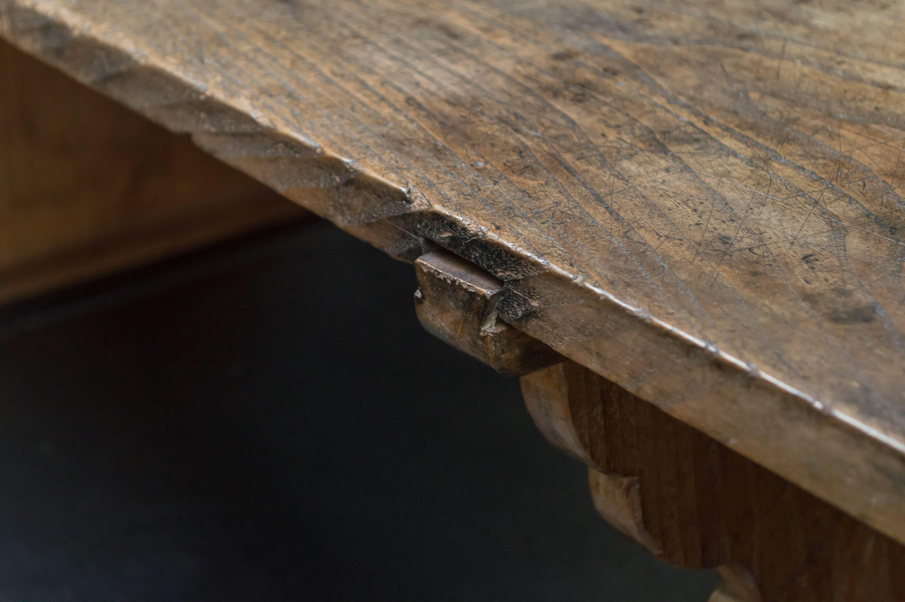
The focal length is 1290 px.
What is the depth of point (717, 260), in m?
0.414
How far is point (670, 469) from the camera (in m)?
0.539
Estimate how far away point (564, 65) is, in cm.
58.0
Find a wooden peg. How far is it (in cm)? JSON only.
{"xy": [474, 316], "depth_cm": 43.4}
